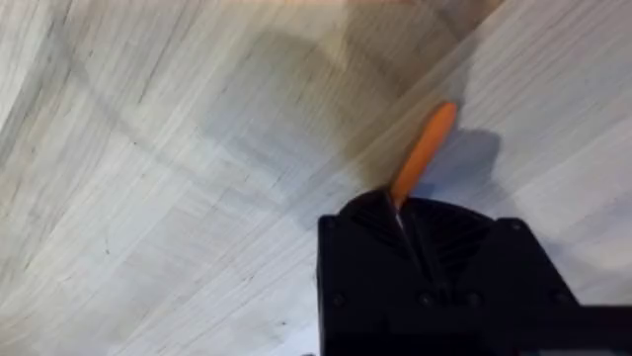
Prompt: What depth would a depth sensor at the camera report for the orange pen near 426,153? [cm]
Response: 18

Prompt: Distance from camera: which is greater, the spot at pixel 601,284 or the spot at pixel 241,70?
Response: spot at pixel 601,284

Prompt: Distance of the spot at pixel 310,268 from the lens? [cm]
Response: 23

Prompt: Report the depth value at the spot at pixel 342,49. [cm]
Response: 16

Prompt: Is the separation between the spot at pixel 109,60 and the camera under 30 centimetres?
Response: Yep

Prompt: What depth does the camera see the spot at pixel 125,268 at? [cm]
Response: 24

